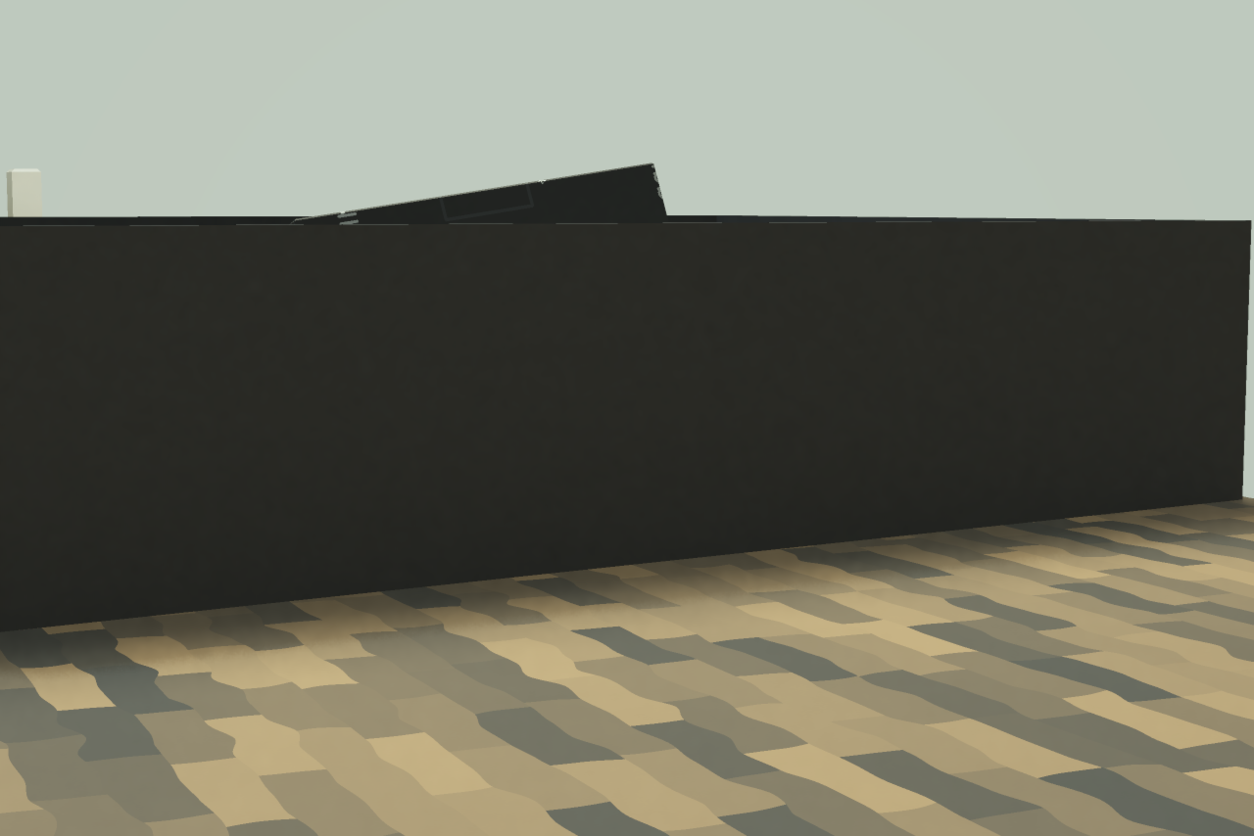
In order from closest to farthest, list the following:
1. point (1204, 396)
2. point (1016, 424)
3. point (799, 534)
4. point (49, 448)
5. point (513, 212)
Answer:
point (49, 448) < point (799, 534) < point (1016, 424) < point (1204, 396) < point (513, 212)

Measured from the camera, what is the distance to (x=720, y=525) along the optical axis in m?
0.747

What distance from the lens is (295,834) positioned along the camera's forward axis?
1.367 feet

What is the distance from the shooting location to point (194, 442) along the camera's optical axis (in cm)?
63.9

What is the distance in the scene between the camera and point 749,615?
0.639m

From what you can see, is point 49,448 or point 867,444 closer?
point 49,448

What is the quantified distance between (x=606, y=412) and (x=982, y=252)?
17.8cm

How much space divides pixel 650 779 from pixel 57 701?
167 millimetres

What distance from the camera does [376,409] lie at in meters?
0.671

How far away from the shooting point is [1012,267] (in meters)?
0.810

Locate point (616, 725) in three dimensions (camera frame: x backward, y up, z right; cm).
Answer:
(-50.4, -7.5, -0.3)

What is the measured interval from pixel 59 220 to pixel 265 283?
1.295 ft

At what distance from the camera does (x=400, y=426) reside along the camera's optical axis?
67.6 centimetres

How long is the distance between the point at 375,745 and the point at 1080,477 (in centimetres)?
43.3

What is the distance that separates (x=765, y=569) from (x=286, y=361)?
0.603 ft

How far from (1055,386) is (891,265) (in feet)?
0.323

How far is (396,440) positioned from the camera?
2.216 ft

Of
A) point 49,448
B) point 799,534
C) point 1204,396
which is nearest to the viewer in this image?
point 49,448

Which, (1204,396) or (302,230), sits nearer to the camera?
(302,230)

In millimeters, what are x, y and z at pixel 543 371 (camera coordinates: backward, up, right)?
(-702, 16, -29)

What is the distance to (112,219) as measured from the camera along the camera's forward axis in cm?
101.6

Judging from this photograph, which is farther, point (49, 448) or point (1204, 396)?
point (1204, 396)

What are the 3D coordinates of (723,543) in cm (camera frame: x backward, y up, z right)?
(-74.8, -4.6, 3.5)
